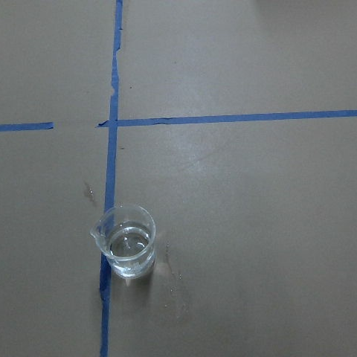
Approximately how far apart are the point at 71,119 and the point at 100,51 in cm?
12.4

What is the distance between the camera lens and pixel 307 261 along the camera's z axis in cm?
33.3

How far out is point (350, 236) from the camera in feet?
1.139

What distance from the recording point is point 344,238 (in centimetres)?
34.6

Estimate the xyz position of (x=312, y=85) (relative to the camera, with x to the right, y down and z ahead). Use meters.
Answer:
(0.175, -0.121, 0.450)

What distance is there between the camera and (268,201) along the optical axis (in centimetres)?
36.5

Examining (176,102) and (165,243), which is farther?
(176,102)

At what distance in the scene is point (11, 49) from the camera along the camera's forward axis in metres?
0.474

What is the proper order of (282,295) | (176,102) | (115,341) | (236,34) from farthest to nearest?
(236,34)
(176,102)
(282,295)
(115,341)

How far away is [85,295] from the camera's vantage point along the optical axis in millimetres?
312

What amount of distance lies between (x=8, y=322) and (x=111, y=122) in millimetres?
236

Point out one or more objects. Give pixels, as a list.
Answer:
- small clear glass beaker (127, 241)

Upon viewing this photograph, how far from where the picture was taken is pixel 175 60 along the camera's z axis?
1.538 ft

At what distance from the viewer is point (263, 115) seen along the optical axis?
42.3 cm

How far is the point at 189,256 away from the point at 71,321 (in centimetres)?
12.1

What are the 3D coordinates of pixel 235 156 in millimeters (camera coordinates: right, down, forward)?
(65, -25, 392)

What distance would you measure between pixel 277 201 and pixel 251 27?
284mm

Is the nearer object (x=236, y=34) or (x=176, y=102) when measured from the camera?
(x=176, y=102)
